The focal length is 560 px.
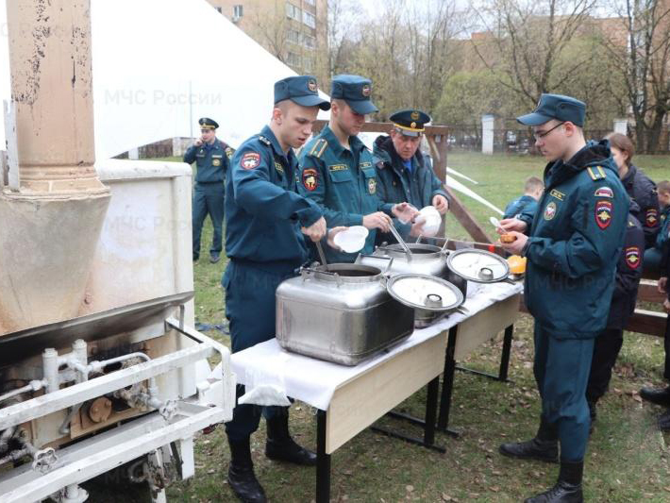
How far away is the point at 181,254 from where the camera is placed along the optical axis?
2432 mm

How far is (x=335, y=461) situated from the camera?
3.36 meters

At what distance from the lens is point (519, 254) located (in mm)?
2855

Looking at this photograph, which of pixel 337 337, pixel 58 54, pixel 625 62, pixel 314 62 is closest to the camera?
pixel 58 54

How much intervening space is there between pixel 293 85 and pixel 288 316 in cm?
106

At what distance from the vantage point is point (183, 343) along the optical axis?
236 centimetres

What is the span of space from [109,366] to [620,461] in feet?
9.89

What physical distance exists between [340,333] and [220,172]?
20.7 feet

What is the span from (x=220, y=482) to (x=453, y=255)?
175 centimetres

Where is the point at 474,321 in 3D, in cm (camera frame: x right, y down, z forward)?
(87, 44, 352)

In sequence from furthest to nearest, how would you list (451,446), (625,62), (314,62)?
(314,62)
(625,62)
(451,446)

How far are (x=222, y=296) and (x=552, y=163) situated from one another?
434 cm

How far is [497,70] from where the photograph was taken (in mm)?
30234

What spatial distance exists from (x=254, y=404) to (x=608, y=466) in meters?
2.23

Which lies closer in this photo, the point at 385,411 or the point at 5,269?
the point at 5,269

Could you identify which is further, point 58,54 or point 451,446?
point 451,446

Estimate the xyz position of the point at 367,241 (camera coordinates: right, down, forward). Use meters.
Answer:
(0.20, -0.06, 3.46)

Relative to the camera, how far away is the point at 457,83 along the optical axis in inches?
1252

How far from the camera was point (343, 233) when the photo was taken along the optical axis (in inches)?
101

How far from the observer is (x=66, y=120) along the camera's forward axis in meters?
1.64

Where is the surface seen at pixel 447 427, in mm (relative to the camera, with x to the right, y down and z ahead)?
(756, 1176, 3771)

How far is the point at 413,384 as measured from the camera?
9.45 ft

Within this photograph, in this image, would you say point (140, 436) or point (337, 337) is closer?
point (140, 436)
